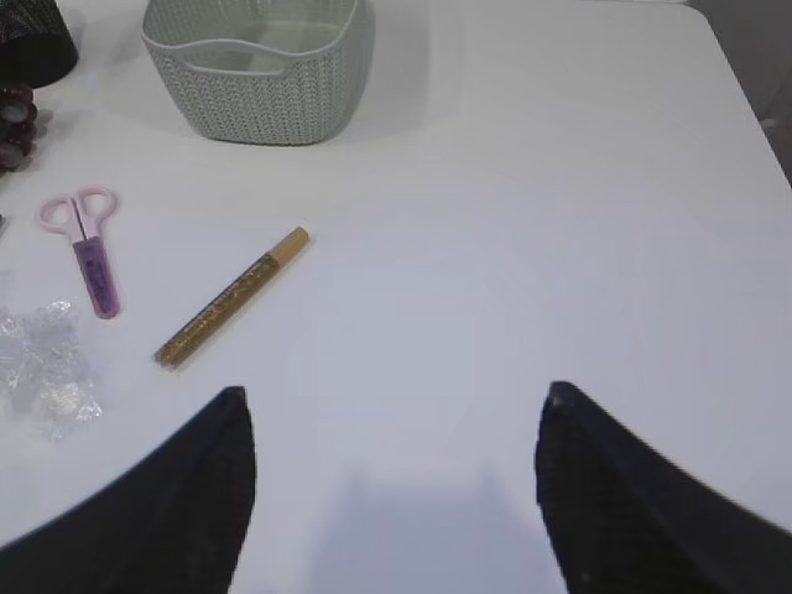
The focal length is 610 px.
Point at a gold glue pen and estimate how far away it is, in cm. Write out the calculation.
Position in the image: (232, 298)
Edge pixels: (161, 364), (305, 230)
Size in pixels = sqrt((305 - 161)^2 + (364 - 230)^2) = 197 px
True size ≈ 12.9 cm
Depth = focal length * true size / size in pixels = 610 * 12.9 / 197 = 39.9 cm
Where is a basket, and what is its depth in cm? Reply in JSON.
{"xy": [260, 63], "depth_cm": 41.8}
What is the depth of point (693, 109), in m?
0.53
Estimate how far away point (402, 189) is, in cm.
46.6
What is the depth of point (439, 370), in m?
0.37
